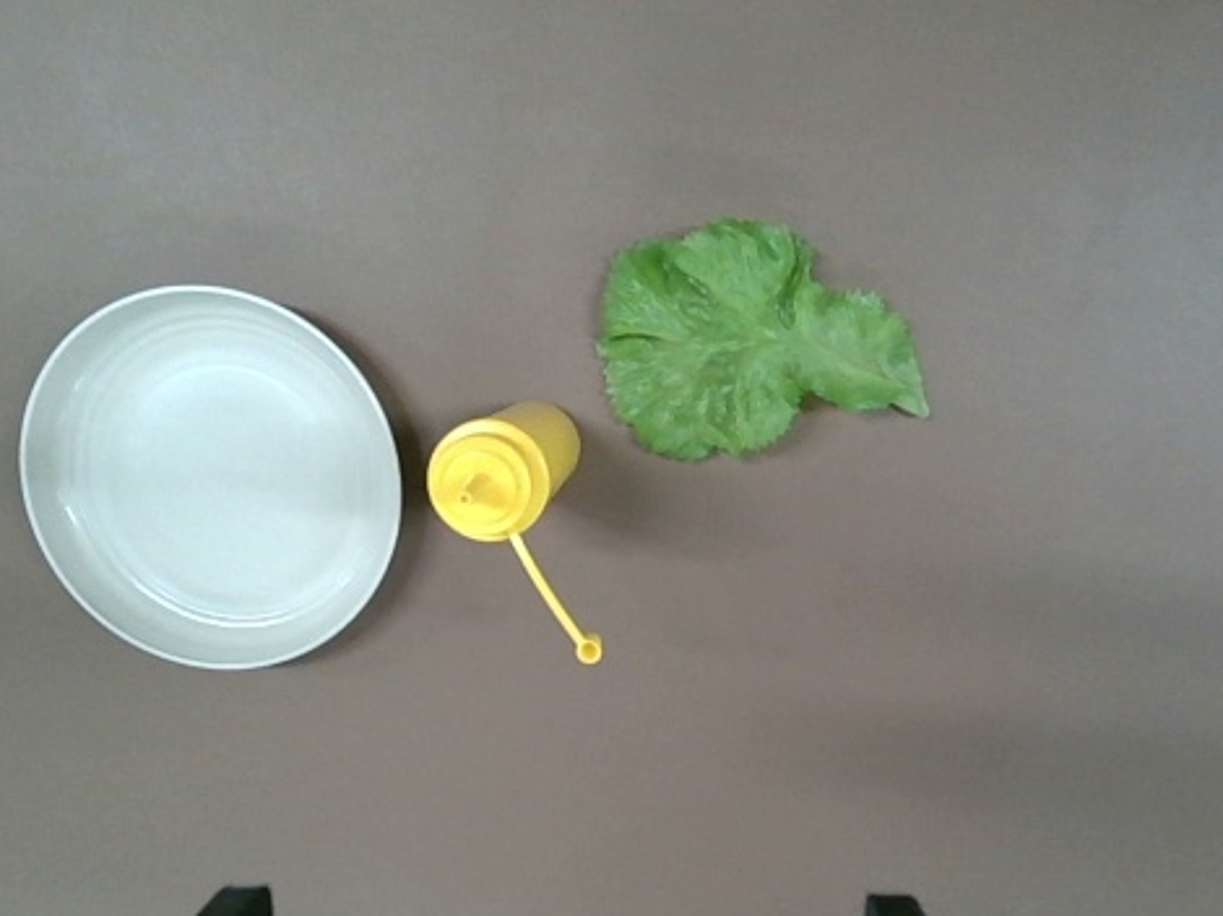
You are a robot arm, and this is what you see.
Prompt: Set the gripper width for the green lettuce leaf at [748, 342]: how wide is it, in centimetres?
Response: 14.4 cm

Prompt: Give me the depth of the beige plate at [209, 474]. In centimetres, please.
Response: 53.1 cm

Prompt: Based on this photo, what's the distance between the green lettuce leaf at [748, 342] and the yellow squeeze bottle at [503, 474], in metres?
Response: 0.175 m

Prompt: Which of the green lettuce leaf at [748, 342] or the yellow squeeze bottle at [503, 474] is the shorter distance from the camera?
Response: the yellow squeeze bottle

